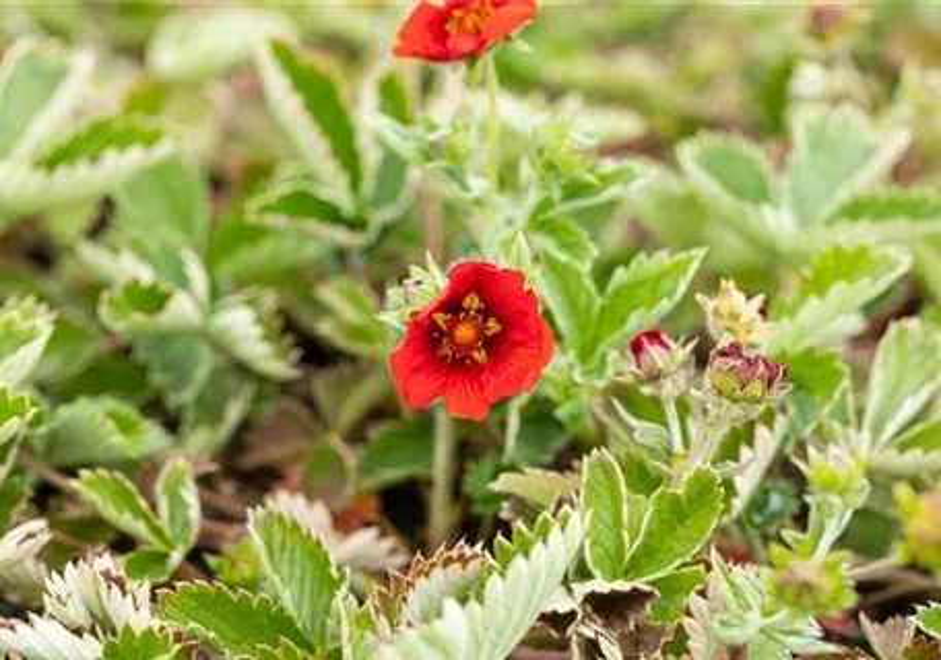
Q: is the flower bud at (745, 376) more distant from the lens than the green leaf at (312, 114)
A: No.
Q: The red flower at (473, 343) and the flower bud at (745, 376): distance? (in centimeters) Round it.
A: 5
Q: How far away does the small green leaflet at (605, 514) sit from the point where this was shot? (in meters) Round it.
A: 0.38
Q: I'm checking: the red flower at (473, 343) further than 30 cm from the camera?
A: Yes.
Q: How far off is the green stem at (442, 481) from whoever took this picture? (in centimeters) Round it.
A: 45
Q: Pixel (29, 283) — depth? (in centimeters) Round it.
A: 51
